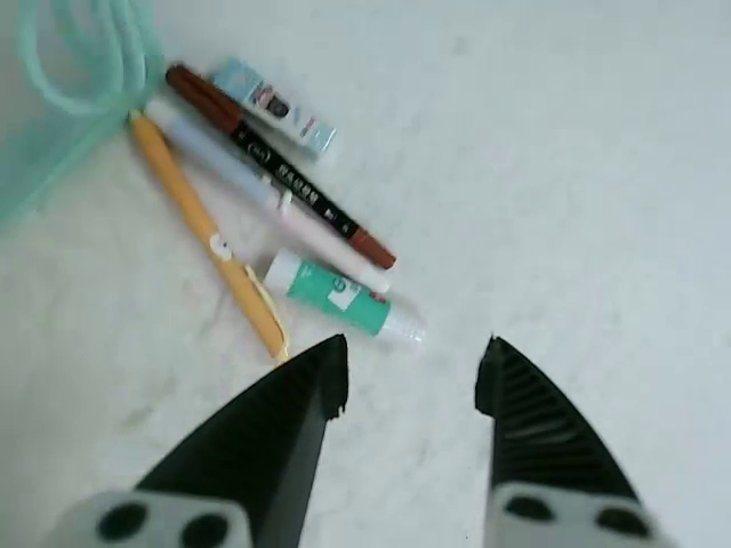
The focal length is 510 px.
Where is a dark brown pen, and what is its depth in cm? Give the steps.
Location: (222, 111)
Opposite edges: (171, 66), (393, 264)
Apparent size = sqrt((393 - 171)**2 + (264 - 66)**2) = 297 px
True size ~ 14.2 cm
Depth = focal length * true size / apparent size = 510 * 14.2 / 297 = 24.4 cm
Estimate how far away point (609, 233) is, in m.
0.297
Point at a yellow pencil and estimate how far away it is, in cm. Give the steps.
Location: (255, 303)
Opposite edges: (132, 111), (286, 352)
Apparent size = sqrt((286 - 132)**2 + (352 - 111)**2) = 286 px
True size ~ 13.5 cm
Depth = focal length * true size / apparent size = 510 * 13.5 / 286 = 24.1 cm
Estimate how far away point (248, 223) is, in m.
0.254
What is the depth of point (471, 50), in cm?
28.3
